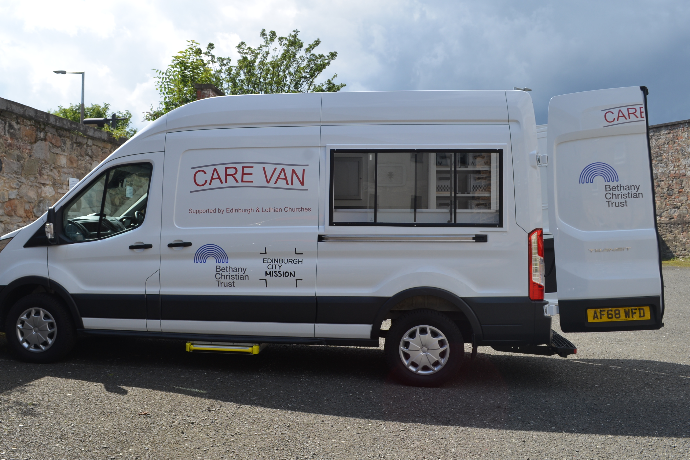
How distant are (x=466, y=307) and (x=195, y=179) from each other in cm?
269

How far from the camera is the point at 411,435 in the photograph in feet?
12.4

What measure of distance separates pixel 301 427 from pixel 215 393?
3.33 feet

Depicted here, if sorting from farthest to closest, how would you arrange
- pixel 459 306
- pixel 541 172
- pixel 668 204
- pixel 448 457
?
1. pixel 668 204
2. pixel 541 172
3. pixel 459 306
4. pixel 448 457

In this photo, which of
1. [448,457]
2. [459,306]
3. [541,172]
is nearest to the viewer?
[448,457]

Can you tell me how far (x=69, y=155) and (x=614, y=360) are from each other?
8019 millimetres

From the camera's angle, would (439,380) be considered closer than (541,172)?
Yes

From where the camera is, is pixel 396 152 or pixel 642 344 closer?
pixel 396 152

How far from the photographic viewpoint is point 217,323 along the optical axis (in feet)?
16.5

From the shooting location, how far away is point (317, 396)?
4.55m

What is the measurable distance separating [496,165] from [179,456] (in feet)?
10.8

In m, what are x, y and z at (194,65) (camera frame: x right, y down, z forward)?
(-3.60, -3.94, 13.04)

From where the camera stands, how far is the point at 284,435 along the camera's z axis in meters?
3.72

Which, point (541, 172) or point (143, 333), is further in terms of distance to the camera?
point (541, 172)

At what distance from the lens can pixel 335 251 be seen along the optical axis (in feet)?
15.9

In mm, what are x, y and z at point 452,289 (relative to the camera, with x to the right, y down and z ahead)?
(911, 507, 4735)

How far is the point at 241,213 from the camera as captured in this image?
497cm

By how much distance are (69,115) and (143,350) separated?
58.4m

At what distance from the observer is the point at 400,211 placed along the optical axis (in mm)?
4829

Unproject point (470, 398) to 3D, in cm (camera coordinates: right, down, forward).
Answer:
(103, 138, 462)

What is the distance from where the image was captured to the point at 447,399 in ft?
15.0

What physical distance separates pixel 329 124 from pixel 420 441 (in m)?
2.71

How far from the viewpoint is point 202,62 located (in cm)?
1320
